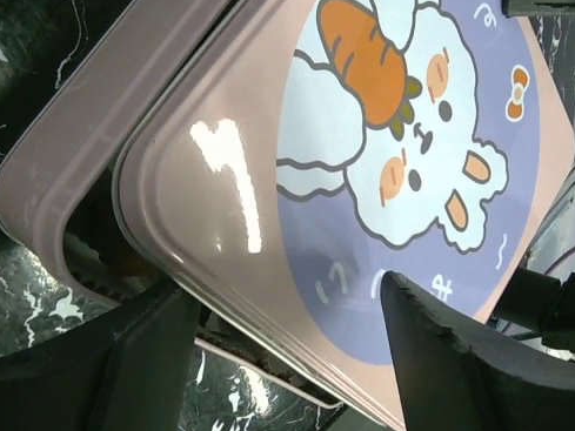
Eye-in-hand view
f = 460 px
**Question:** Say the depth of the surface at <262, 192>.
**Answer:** 12.5cm

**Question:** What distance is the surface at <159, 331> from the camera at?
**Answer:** 10.6cm

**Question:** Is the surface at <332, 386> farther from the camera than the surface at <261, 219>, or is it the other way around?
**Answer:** the surface at <332, 386>

